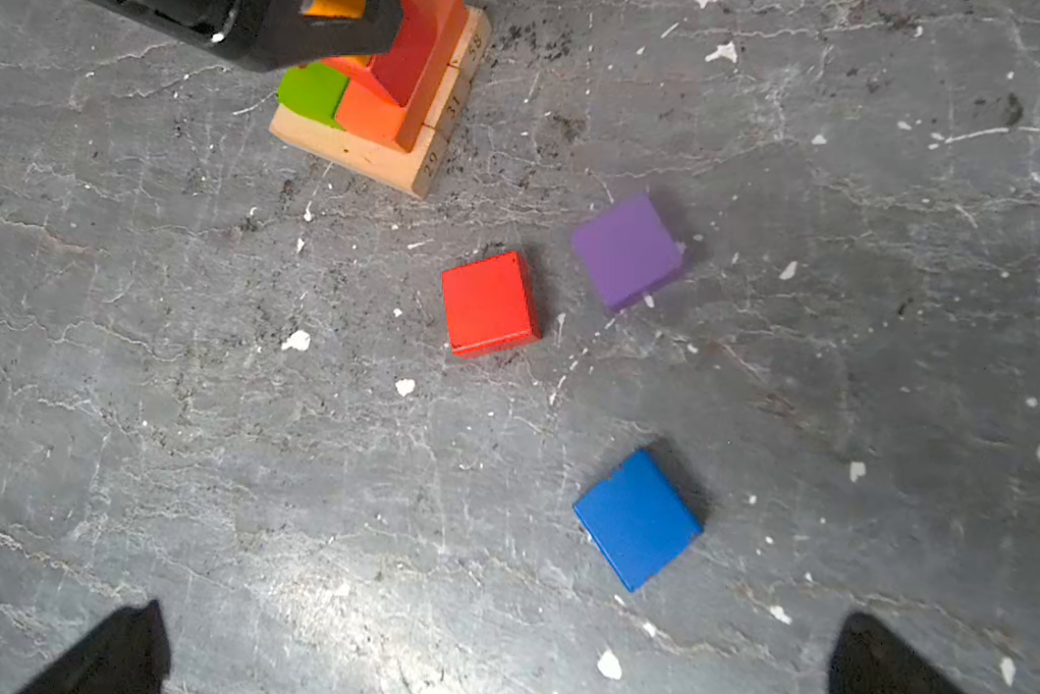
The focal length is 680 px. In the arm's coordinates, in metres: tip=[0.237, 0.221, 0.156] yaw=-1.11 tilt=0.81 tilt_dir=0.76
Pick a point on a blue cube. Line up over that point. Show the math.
Blue cube: pixel (640, 518)
Going straight down, the gripper lands at: (611, 544)
Error right in the image ≈ 0.010 m
Error up in the image ≈ 0.007 m
Image right, in the arm's axes = (cos(yaw), sin(yaw)) = (cos(-1.11), sin(-1.11)) = (0.445, -0.896)
Image up, in the arm's axes = (-sin(yaw), cos(yaw)) = (0.896, 0.445)
Move = error right × image right + error up × image up = 0.010 × (0.445, -0.896) + 0.007 × (0.896, 0.445) = (0.011, -0.006) m
Goal = tip + move = (0.237, 0.221) + (0.011, -0.006) = (0.248, 0.215) m
Distance to move = √(0.011² + (-0.006)²) = 0.013 m
Lined up before the move (within 0.02 m)? 0.013 < 0.02, so yes
